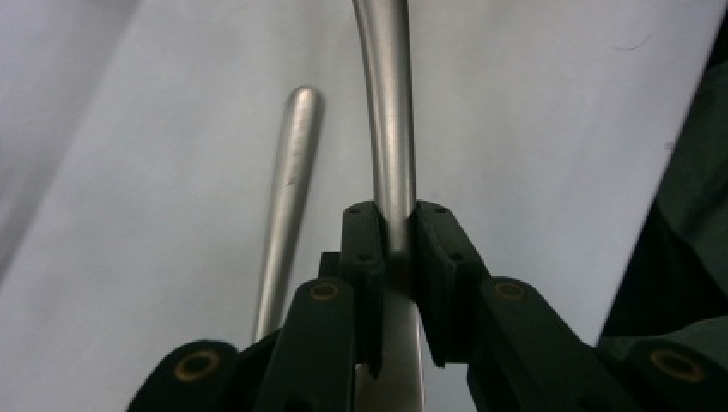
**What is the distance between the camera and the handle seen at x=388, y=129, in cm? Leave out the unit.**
8.9

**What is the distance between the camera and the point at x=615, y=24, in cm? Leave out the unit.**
15.9

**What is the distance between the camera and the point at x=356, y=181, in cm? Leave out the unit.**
14.4

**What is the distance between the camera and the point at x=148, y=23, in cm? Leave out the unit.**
13.8

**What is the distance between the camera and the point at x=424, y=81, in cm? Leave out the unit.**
14.9

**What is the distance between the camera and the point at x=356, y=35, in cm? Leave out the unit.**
14.6

